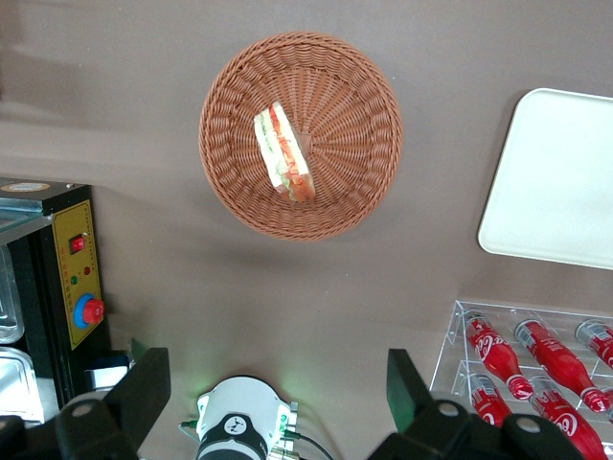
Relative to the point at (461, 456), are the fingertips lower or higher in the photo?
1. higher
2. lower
1
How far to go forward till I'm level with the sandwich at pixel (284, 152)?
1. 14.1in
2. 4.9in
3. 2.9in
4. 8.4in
1
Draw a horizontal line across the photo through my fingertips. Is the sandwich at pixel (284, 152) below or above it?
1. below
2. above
2
